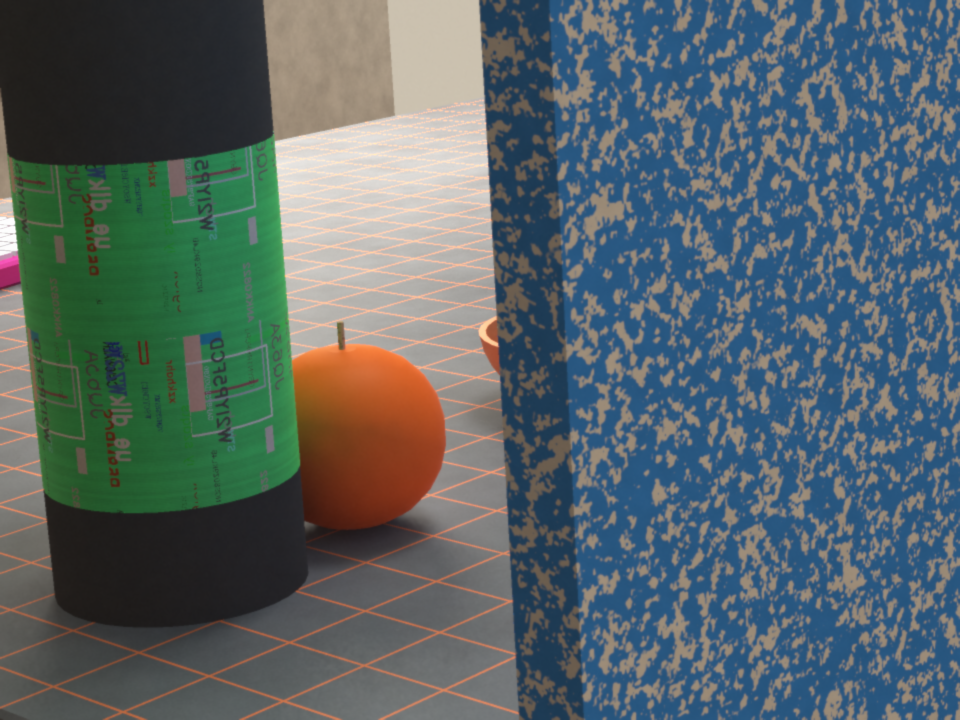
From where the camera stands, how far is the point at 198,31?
0.740 meters

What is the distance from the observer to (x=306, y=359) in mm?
856

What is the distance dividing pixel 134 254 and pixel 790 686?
0.270m

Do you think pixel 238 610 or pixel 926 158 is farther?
pixel 238 610

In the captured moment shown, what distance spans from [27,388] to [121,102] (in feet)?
1.253

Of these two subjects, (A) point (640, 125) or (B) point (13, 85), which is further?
(B) point (13, 85)

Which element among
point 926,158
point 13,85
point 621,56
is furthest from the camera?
point 13,85

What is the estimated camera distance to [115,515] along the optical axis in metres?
0.773

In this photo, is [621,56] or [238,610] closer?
[621,56]

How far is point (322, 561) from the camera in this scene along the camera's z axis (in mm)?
836

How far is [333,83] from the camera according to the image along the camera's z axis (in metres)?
6.418

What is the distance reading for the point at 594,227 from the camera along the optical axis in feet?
1.680

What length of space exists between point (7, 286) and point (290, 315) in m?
0.195

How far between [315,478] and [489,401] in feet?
0.663

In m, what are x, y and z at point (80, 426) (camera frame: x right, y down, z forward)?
(-0.130, 0.022, 0.770)

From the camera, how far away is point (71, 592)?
79.4 cm

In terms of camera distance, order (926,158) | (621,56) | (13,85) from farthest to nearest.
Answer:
(13,85)
(926,158)
(621,56)

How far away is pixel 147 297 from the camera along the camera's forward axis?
753 mm

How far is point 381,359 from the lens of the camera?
0.853 meters

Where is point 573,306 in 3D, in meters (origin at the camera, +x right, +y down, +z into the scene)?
(0.020, -0.012, 0.510)

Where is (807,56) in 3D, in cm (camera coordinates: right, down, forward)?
(7.8, -7.2, 56.2)

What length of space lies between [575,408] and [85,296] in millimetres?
283

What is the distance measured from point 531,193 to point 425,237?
87.6cm
